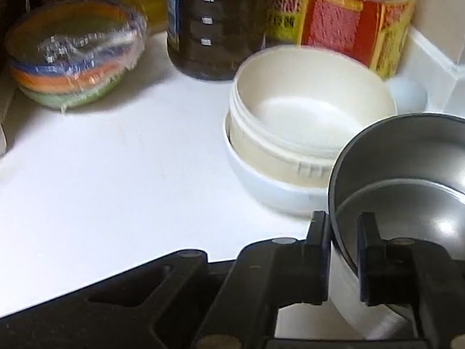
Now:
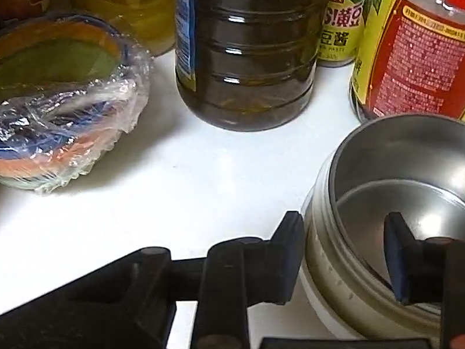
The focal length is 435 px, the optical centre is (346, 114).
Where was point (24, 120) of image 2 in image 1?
[64, 49]
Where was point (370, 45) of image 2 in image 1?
[301, 19]
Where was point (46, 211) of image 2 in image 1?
[68, 123]
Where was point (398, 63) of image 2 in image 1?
[316, 28]
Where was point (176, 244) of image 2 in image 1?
[155, 144]
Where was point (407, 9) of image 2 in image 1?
out of view
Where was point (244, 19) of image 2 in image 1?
out of view
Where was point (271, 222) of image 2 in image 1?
[222, 134]
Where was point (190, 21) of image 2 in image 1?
out of view
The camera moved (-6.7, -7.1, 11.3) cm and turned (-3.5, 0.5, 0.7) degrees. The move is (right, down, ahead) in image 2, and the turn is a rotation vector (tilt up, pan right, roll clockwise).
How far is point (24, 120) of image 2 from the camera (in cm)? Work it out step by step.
Same point in image 1: (64, 49)
Lens distortion: too large to triangulate
Estimated depth ≈ 17.9 cm
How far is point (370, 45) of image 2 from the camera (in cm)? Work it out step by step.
Same point in image 1: (301, 19)
Lens distortion: small
Corrected for the turn = (301, 19) rotated by (3.5, -0.5, -0.7) degrees = (295, -9)
Disparity in x = 295 - 370 = -75 px
Pixels from centre = 295 - 346 = -51 px
Depth = (focal length · move right - pixels from centre · move ahead) / disparity = (435 · (-6.7) - (-51) · 11.3) / (-75) = (-2914.5 - (-576.3)) / (-75) = -2338.2 / (-75) = 31.2 cm
